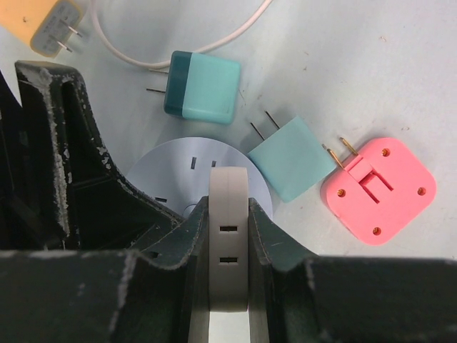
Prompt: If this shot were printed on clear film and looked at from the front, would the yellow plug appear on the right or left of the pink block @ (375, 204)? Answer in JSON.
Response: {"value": "left"}

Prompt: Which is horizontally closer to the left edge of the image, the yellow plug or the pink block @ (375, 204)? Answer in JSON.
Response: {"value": "the yellow plug"}

